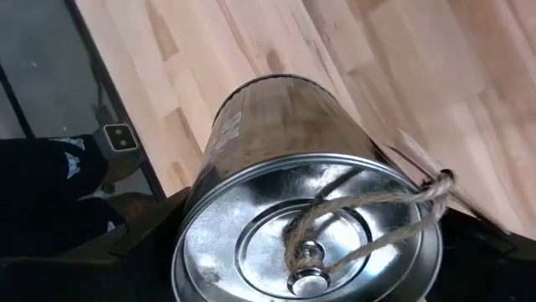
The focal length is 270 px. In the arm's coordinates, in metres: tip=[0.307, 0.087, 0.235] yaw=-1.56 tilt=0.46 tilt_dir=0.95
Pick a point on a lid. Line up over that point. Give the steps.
Lid: at (306, 244)
Going straight down, the gripper lands at: (298, 197)
Offset right in the image ≈ 0.012 m
Offset up in the image ≈ -0.003 m
Image right, in the arm's axes = (cos(yaw), sin(yaw)) = (cos(-1.56), sin(-1.56)) = (0.011, -1.000)
Image up, in the arm's axes = (-sin(yaw), cos(yaw)) = (1.000, 0.011)
Move = offset right × image right + offset up × image up = 0.012 × (0.011, -1.000) + (-0.003) × (1.000, 0.011) = (-0.003, -0.012) m
Target = tip + move = (0.307, 0.087) + (-0.003, -0.012) = (0.304, 0.075) m
Distance to move = √((-0.003)² + (-0.012)²) = 0.012 m
Lined up already (within 0.02 m)? 0.012 < 0.02, so yes
